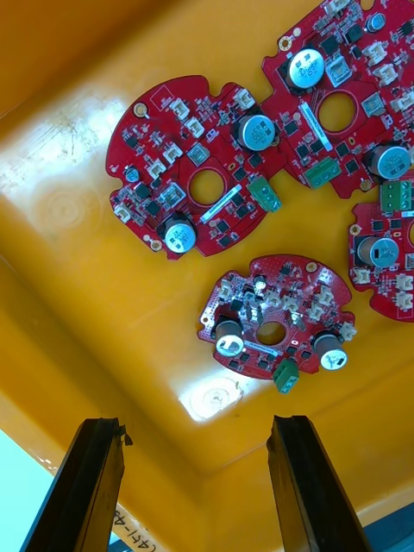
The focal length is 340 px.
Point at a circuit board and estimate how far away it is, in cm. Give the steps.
Position in the image: (305, 299)
Edge pixels: (224, 365), (328, 269)
Size in pixels = sqrt((328 - 224)^2 + (365 - 269)^2) = 142 px
Physical size: about 9.0 cm
Depth = focal length * physical size / size in pixels = 340 * 9.0 / 142 = 21.5 cm
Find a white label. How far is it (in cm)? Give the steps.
Position in the image: (305, 109)
Edge pixels: (302, 103), (329, 151)
Size in pixels = sqrt((329 - 302)^2 + (151 - 103)^2) = 55 px
Physical size: about 2.9 cm
Depth = focal length * physical size / size in pixels = 340 * 2.9 / 55 = 17.9 cm
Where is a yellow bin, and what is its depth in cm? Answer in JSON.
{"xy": [81, 313], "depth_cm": 20.8}
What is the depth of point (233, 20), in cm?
16.2
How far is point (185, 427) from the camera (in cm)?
24.0
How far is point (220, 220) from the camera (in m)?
0.189
